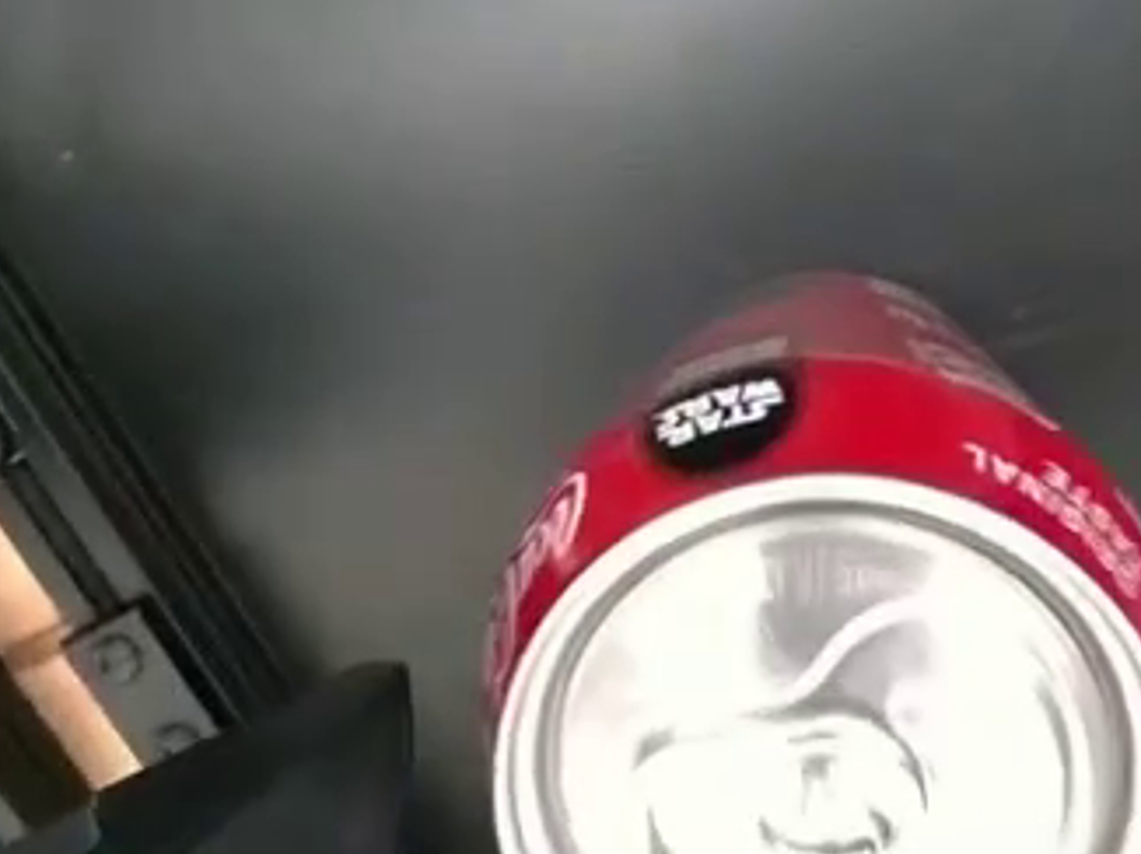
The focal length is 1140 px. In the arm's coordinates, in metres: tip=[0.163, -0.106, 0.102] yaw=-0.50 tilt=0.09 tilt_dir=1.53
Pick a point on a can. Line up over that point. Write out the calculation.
Can: pixel (834, 663)
Going straight down, the gripper lands at: (791, 710)
Offset right in the picture ≈ 0.002 m
Offset up in the picture ≈ 0.013 m
Picture right, in the arm's axes = (cos(yaw), sin(yaw)) = (cos(-0.50), sin(-0.50)) = (0.878, -0.479)
Picture up, in the arm's axes = (-sin(yaw), cos(yaw)) = (0.479, 0.878)
Move = offset right × picture right + offset up × picture up = 0.002 × (0.878, -0.479) + 0.013 × (0.479, 0.878) = (0.008, 0.010) m
Goal = tip + move = (0.163, -0.106) + (0.008, 0.010) = (0.171, -0.096) m
Length of the move = √(0.008² + 0.010²) = 0.013 m
Already lined up (within 0.02 m)? 0.013 < 0.02, so yes
